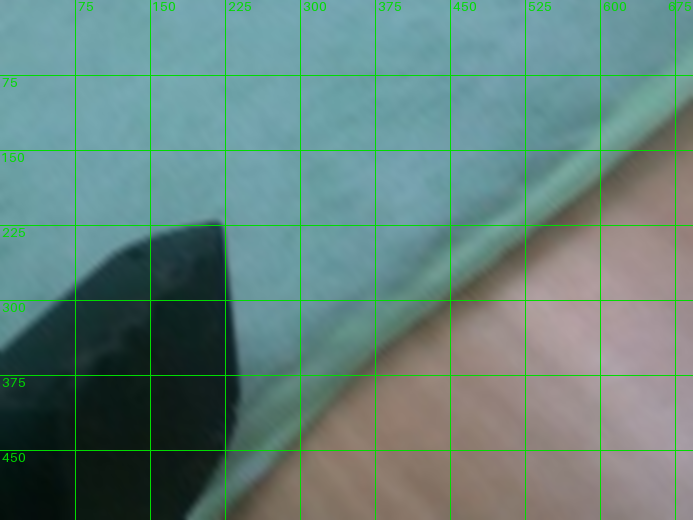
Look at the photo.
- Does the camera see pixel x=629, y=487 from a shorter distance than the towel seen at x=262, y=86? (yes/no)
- Yes
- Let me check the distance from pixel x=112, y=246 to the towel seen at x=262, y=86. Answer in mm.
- The direct distance between pixel x=112, y=246 and the towel seen at x=262, y=86 works out to 35 millimetres.
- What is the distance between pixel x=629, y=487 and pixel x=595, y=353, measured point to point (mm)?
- The real-world distance between pixel x=629, y=487 and pixel x=595, y=353 is approximately 20 millimetres.
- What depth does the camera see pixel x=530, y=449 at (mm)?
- Looking through the camera, pixel x=530, y=449 is about 121 millimetres away.
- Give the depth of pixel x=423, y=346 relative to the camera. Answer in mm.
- In this image, the depth of pixel x=423, y=346 is roughly 130 millimetres.
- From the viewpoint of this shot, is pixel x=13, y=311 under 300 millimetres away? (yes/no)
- Yes
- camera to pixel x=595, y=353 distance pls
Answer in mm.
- Pixel x=595, y=353 lies at roughly 124 millimetres from the camera.
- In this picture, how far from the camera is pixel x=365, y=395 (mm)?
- The camera sees pixel x=365, y=395 at a depth of 129 millimetres.
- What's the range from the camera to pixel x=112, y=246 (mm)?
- The camera is separated from pixel x=112, y=246 by 136 millimetres.
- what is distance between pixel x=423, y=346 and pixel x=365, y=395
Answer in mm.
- The distance of pixel x=423, y=346 from pixel x=365, y=395 is about 12 millimetres.
